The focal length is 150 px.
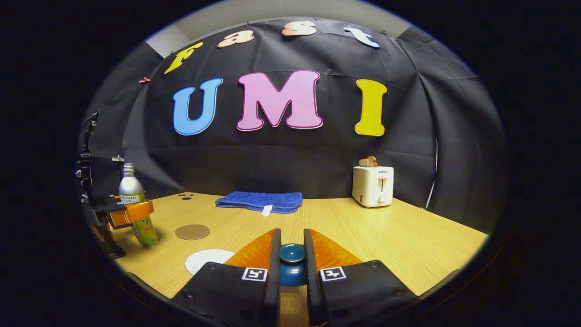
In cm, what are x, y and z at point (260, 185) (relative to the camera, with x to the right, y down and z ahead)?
(-15.3, 10.6, 71.3)

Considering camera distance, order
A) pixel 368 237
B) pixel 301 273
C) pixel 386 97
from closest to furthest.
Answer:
pixel 301 273 → pixel 368 237 → pixel 386 97

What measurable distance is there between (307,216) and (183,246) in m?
0.403

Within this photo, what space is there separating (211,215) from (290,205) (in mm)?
307

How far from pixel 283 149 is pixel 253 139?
151 millimetres

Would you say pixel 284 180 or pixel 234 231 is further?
pixel 284 180

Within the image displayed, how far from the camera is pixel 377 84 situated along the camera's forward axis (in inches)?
19.92

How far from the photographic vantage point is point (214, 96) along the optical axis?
0.571 metres

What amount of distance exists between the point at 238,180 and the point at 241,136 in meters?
0.257

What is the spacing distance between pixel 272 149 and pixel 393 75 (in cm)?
79.7

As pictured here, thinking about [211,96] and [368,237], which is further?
[211,96]

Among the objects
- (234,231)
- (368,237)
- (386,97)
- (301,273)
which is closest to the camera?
(301,273)

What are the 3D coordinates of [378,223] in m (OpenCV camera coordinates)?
(0.258, 0.187, 0.347)

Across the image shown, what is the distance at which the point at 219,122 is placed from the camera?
2.017 ft

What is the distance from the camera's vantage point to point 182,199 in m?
0.611

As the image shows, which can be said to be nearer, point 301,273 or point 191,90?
point 301,273

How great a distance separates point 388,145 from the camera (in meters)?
0.605

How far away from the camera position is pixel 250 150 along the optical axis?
2.163 ft

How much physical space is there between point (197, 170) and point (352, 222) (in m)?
0.791

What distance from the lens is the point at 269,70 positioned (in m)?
0.546

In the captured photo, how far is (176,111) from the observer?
55.4 cm

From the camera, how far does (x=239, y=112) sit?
604mm

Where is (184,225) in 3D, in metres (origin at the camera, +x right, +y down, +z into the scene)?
(-0.320, 0.199, 0.315)
